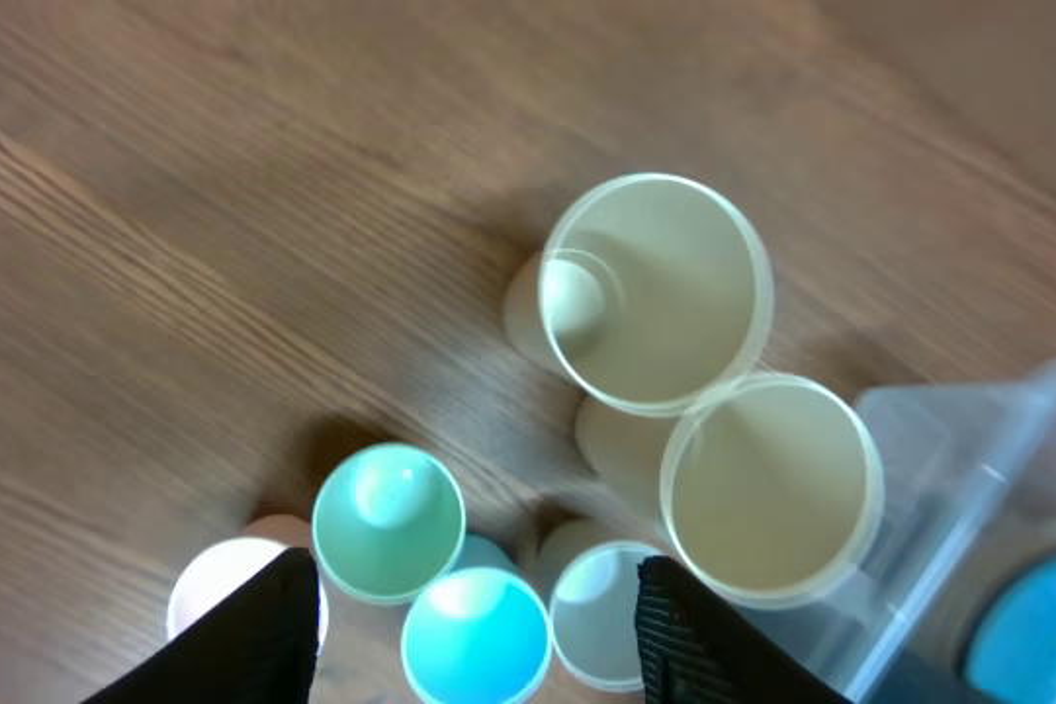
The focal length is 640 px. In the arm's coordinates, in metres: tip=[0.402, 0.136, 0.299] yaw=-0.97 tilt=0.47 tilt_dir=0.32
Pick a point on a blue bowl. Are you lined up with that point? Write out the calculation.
Blue bowl: pixel (1039, 642)
Spot straight below the gripper: (414, 404)
Offset right in the image ≈ 0.363 m
Offset up in the image ≈ -0.134 m
Image right, in the arm's axes = (cos(yaw), sin(yaw)) = (cos(-0.97), sin(-0.97)) = (0.565, -0.825)
Image up, in the arm's axes = (-sin(yaw), cos(yaw)) = (0.825, 0.565)
Move = offset right × image right + offset up × image up = 0.363 × (0.565, -0.825) + (-0.134) × (0.825, 0.565) = (0.095, -0.375) m
Goal = tip + move = (0.402, 0.136) + (0.095, -0.375) = (0.497, -0.239) m
Length of the move = √(0.095² + (-0.375)²) = 0.387 m
Lined up (within 0.02 m)? 0.387 ≥ 0.02, so no
